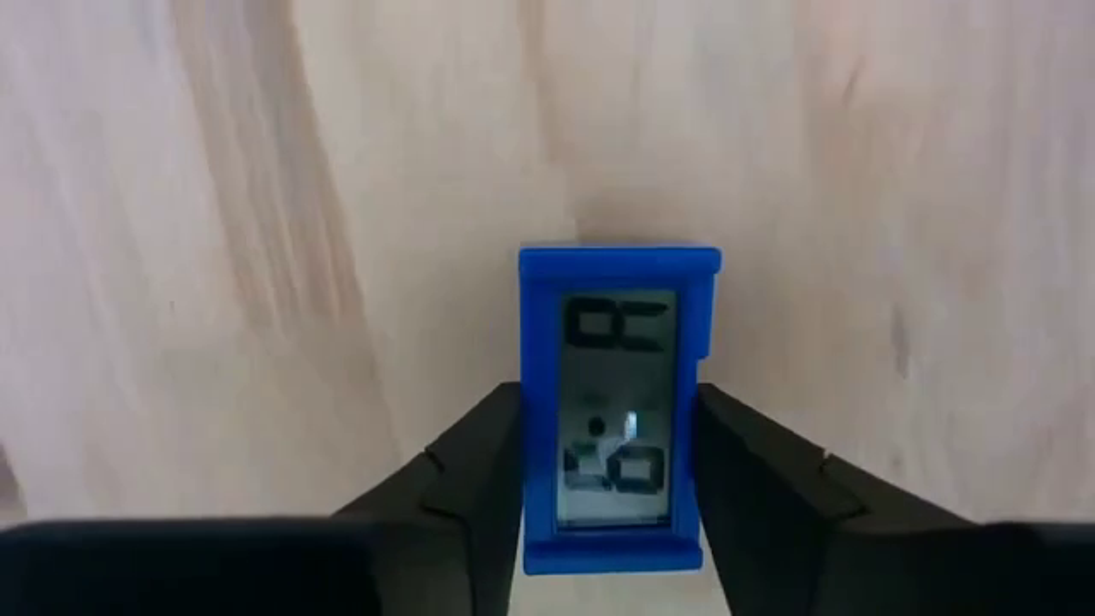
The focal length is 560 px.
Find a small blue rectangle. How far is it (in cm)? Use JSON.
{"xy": [620, 408], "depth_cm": 10.0}
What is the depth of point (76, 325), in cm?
12.1
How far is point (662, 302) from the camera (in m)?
0.097
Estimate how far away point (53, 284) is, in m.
0.120
